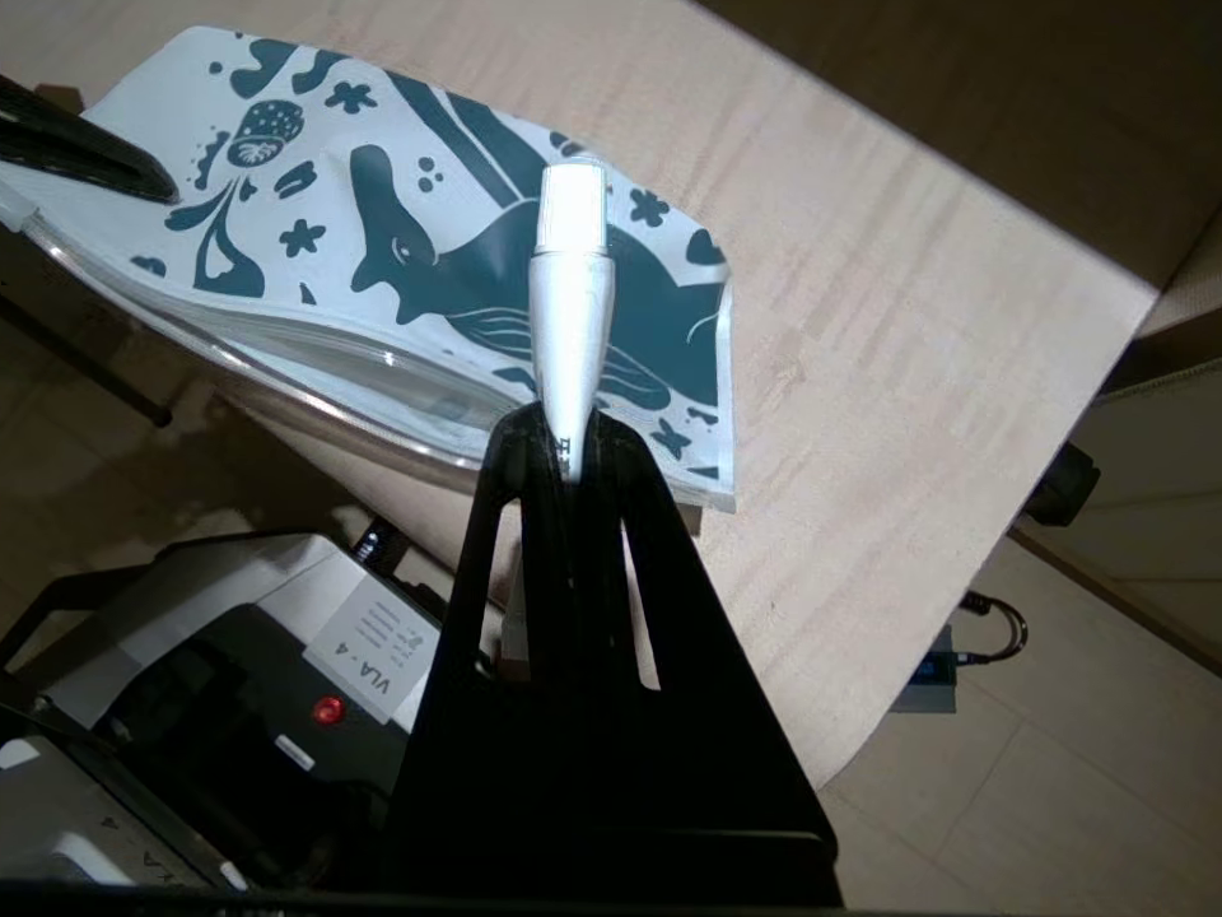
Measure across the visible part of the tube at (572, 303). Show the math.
Actual size ≈ 4.5 cm
Edges: (572, 162), (572, 480)
Size in pixels = 480 - 162 = 318 px
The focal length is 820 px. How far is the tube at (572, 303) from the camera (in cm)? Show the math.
Distance = focal length · actual size / size in pixels = 820 · 4.5 / 318 = 11.6 cm
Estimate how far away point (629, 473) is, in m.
0.11
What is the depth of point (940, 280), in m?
0.28
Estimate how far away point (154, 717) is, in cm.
80.2
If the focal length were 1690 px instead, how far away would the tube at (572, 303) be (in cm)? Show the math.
Distance = focal length · actual size / size in pixels = 1690 · 4.5 / 318 = 23.9 cm
